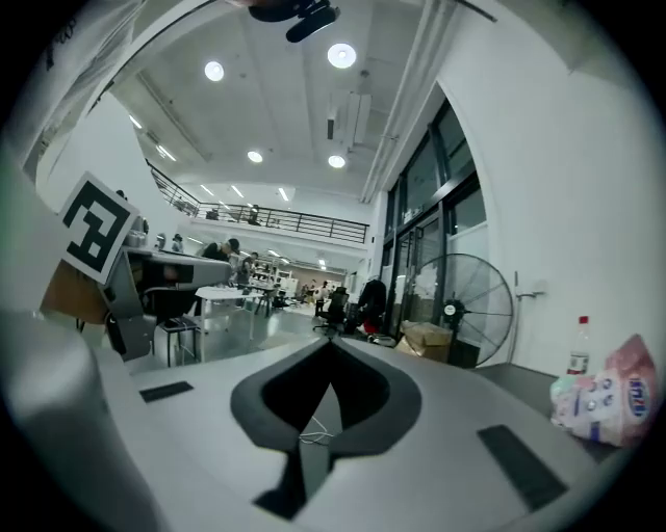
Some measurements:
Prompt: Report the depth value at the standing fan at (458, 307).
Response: 33.4 inches

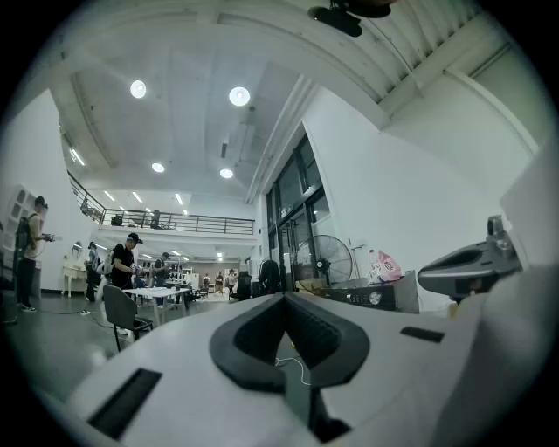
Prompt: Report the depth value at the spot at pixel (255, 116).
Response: 125.0 inches

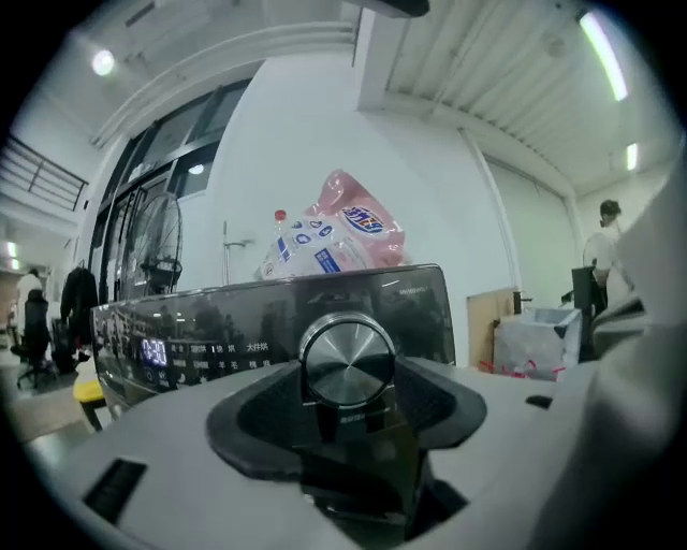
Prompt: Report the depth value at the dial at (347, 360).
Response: 3.5 inches

